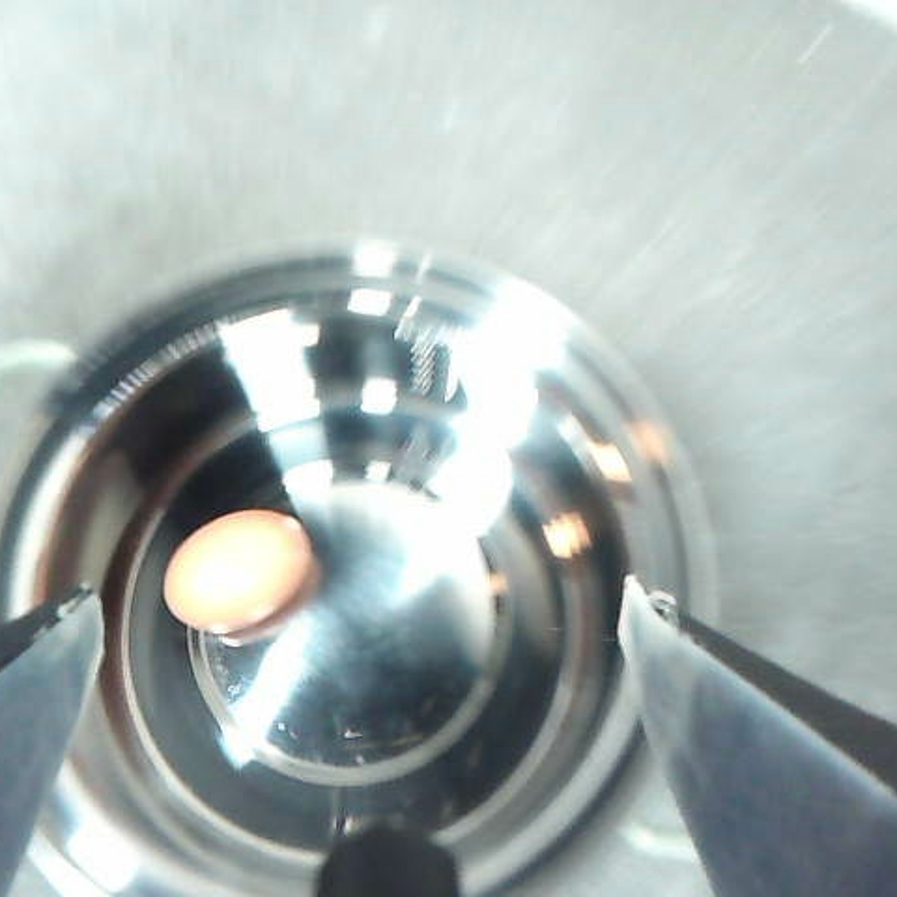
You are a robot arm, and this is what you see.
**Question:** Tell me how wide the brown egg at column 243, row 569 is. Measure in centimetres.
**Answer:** About 4.2 centimetres

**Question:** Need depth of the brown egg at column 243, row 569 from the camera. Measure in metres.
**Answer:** About 0.316 metres

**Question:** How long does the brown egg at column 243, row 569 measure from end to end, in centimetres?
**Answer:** About 6.0 centimetres

